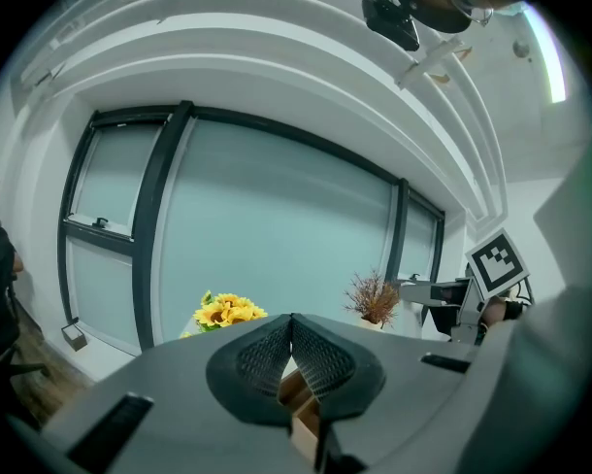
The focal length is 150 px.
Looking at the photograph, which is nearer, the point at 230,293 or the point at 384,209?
the point at 230,293

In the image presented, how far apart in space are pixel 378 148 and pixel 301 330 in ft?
3.544

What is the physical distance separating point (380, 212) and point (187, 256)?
1364 millimetres

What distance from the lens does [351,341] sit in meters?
0.068

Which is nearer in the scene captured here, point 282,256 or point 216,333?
point 216,333

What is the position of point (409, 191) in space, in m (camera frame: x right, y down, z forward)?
(0.979, -0.395, 1.073)

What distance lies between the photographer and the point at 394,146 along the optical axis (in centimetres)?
72.5

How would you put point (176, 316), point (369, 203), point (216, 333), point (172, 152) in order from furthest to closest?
1. point (369, 203)
2. point (176, 316)
3. point (172, 152)
4. point (216, 333)

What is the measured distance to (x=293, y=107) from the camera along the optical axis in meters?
0.627

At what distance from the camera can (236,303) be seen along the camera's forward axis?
1.025 feet

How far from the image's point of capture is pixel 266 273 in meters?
0.824

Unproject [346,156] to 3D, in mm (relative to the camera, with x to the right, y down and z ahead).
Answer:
(350, -549, 911)

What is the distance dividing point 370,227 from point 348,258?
29.8 cm

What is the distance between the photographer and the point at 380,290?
48.8cm

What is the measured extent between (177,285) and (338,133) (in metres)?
1.295

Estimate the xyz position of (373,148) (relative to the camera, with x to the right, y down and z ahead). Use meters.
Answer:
(0.500, -0.575, 0.811)

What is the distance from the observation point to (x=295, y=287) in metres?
0.881

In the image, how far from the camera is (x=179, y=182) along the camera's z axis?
0.657m

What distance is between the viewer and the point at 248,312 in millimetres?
291

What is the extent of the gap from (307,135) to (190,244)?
3.070 ft

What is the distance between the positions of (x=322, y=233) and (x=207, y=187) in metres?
0.733

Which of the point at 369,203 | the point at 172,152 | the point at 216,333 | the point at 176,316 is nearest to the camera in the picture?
the point at 216,333
